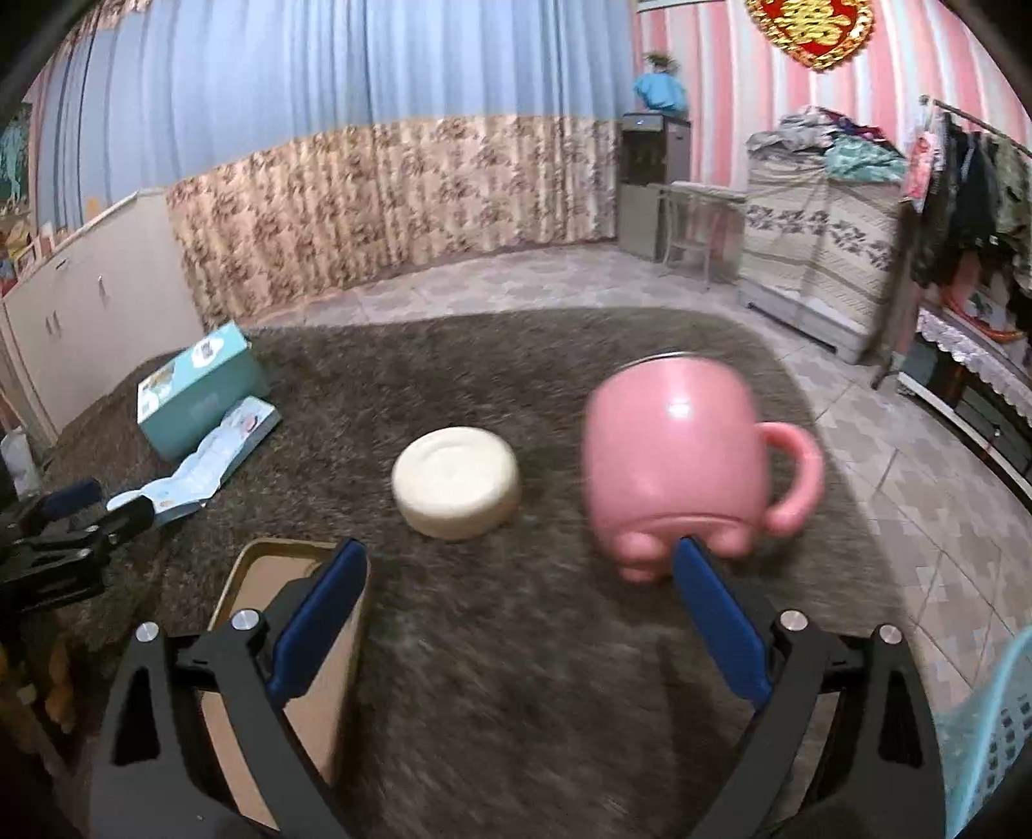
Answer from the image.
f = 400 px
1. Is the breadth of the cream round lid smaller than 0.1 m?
Yes
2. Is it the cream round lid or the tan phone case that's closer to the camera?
tan phone case
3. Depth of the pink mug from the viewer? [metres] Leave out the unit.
0.125
